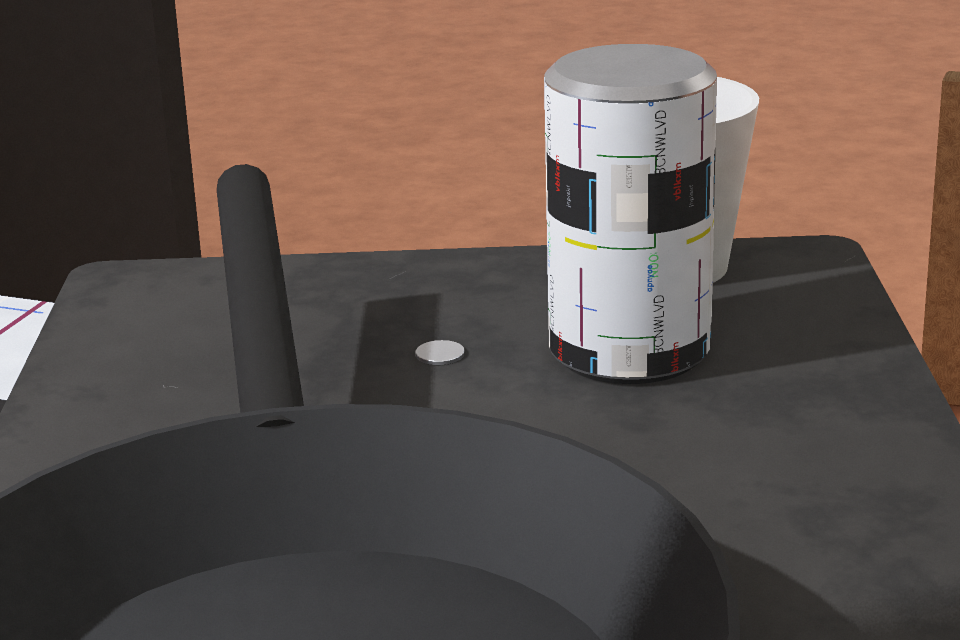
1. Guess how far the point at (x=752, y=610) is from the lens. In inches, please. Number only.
22.4
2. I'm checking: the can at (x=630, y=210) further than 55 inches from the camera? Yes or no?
No.
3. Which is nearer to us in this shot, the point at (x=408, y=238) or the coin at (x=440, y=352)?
coin at (x=440, y=352)
